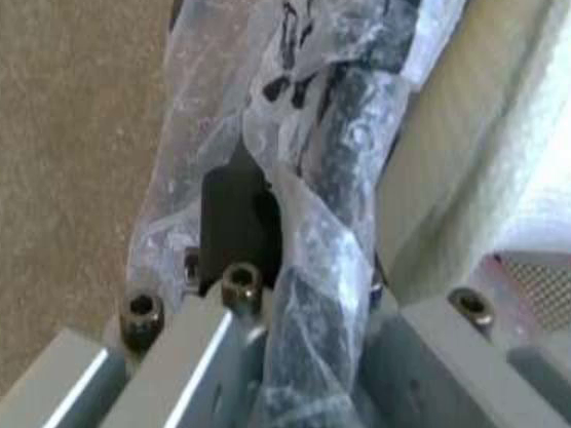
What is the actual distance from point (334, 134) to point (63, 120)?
1.386ft

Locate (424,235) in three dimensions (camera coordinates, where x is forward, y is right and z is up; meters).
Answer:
(0.132, 0.034, -0.004)

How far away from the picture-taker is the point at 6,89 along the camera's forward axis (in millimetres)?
454

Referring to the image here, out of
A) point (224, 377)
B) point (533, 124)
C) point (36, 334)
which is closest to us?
point (224, 377)

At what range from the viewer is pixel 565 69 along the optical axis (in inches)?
4.64

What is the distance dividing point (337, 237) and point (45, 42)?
1.526ft

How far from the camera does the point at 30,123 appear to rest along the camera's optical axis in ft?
1.474

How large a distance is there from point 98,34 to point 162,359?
1.490ft

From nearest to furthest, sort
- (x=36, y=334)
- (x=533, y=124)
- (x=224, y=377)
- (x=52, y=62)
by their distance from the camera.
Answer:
(x=224, y=377)
(x=533, y=124)
(x=36, y=334)
(x=52, y=62)

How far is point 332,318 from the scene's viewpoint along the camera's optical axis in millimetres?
97

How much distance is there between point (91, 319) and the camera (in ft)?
1.382

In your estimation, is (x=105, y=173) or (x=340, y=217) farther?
(x=105, y=173)

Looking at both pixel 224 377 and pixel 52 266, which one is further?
pixel 52 266

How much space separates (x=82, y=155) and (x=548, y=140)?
414 mm

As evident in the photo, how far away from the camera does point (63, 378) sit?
0.078 metres

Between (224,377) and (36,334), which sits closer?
(224,377)

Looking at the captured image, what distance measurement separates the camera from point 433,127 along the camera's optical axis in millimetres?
134

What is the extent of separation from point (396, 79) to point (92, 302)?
38.3cm

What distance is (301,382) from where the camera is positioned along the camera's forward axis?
0.312 ft

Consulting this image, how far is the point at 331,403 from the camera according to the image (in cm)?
9.4

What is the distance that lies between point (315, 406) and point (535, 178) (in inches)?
2.70

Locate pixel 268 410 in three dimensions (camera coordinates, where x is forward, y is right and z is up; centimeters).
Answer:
(9.5, -0.3, -2.7)

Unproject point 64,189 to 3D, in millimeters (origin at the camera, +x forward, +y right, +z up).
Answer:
(441, -204, 16)
